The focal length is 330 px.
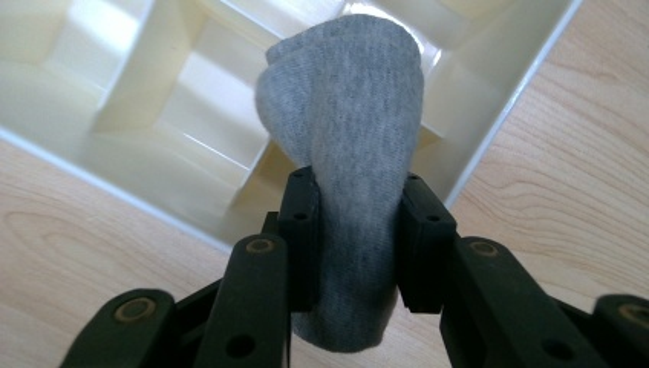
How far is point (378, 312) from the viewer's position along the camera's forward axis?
84 millimetres

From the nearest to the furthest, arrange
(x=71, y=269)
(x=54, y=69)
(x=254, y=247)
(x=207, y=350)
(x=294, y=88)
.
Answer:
(x=207, y=350), (x=254, y=247), (x=294, y=88), (x=54, y=69), (x=71, y=269)

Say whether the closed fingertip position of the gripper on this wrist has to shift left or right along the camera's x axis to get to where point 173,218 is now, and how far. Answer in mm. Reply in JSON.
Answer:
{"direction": "left", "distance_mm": 53}

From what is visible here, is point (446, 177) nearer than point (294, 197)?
No

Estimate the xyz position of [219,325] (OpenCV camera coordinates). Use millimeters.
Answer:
(-16, 22, 51)

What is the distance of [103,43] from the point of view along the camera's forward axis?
15.9 cm

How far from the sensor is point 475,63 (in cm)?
13.6

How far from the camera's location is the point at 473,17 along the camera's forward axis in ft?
0.521

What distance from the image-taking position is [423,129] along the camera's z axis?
5.05 inches

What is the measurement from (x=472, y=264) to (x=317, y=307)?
40 millimetres

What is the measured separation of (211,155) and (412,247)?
123mm

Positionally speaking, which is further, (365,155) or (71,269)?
(71,269)

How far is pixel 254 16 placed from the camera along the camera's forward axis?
0.159 m

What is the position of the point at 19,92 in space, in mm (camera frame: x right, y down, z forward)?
(-108, -32, 118)

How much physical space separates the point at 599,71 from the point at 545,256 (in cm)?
10.4

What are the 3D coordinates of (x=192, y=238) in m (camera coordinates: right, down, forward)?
(-0.071, 0.030, 0.179)

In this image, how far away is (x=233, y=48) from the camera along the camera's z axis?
0.161 meters

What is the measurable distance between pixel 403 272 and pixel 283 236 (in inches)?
1.22

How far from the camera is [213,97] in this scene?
0.165m

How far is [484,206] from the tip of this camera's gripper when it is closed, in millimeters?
107

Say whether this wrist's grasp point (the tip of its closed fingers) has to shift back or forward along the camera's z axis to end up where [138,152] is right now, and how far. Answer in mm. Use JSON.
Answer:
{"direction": "forward", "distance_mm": 18}

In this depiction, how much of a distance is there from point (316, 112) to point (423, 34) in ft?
0.349

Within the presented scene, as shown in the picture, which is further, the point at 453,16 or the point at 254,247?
the point at 453,16

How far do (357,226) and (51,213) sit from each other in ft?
0.582

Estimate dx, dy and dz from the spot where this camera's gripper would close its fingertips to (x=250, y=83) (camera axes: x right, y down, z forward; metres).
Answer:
(-0.045, -0.056, 0.052)

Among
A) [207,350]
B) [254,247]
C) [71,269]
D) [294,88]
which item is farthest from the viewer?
[71,269]

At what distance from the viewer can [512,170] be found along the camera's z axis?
0.181 meters
